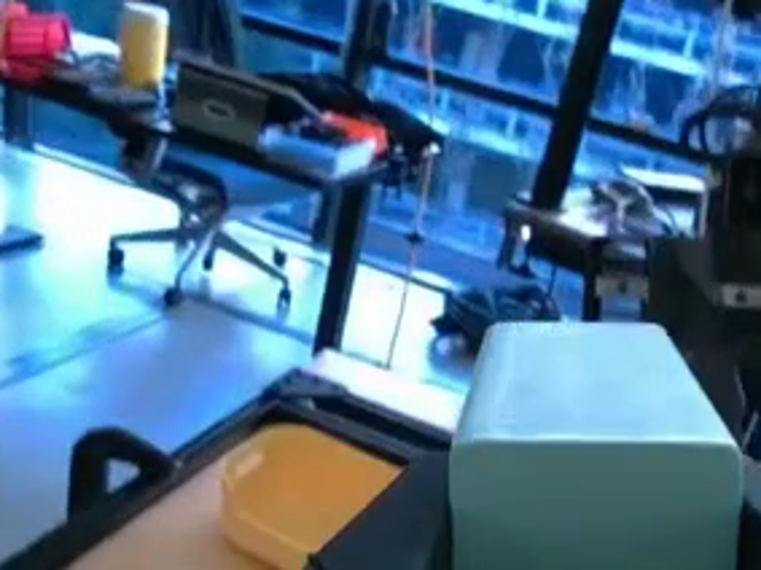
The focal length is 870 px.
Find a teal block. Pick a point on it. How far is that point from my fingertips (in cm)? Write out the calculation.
Where the fingertips would meet: pixel (583, 507), depth ≈ 11.0 cm
Teal block: pixel (587, 509), depth ≈ 8.9 cm
Forward = object depth - fingertip depth = 8.9 - 11.0 = -2.1 cm
Right of the fingertips ≈ -0.1 cm
Down from the fingertips ≈ -0.3 cm
Straight-line distance = √(forward² + right² + down²) = √((-2.1)² + (-0.1)² + (-0.3)²) = 2.1 cm
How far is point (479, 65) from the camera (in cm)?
355.1
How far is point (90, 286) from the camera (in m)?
3.19
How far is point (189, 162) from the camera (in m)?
3.19
